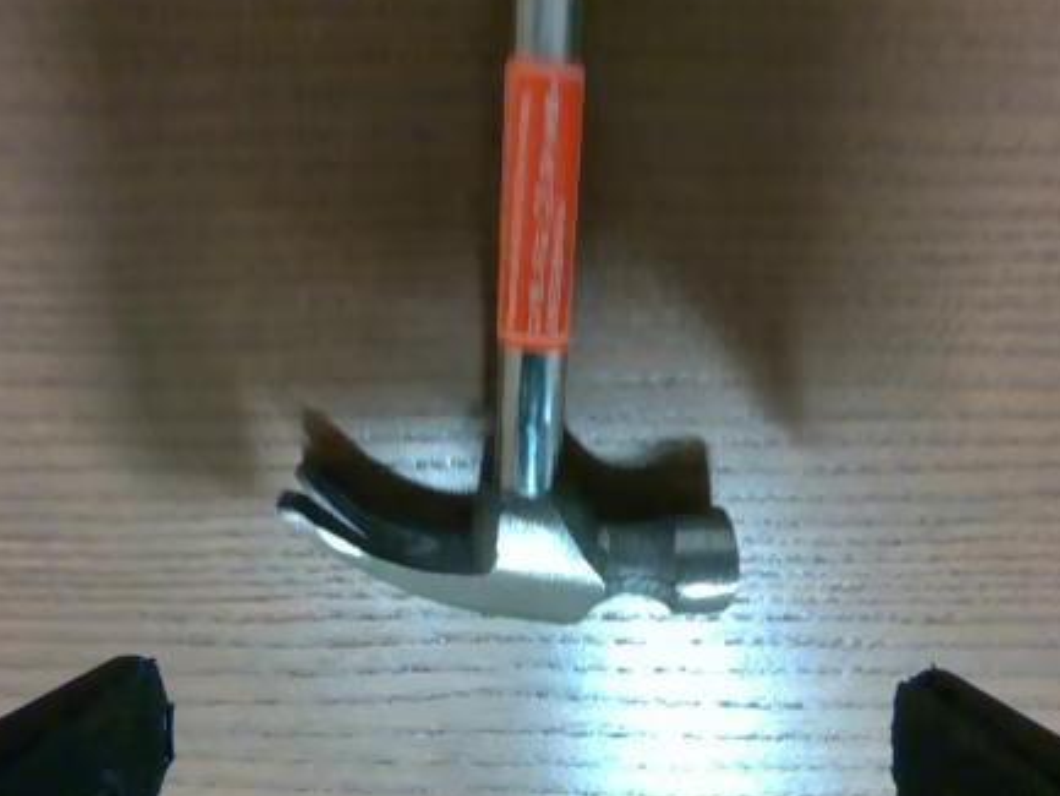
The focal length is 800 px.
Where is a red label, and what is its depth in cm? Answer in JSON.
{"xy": [542, 148], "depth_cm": 9.7}
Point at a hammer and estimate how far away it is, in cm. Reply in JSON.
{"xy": [525, 549], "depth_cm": 11.3}
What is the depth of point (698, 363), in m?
0.119
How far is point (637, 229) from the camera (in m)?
0.112
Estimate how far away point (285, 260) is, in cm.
11.3
